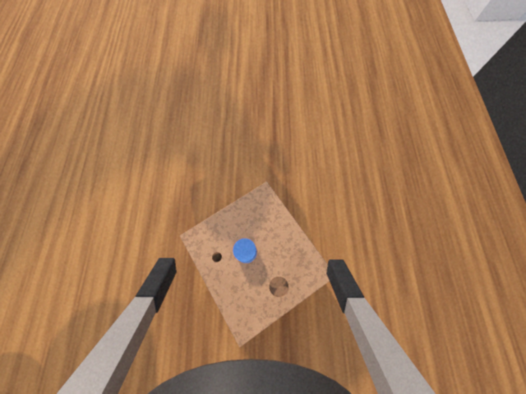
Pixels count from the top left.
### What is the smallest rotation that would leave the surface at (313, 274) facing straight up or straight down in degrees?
0 degrees.

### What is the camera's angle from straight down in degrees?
20 degrees.

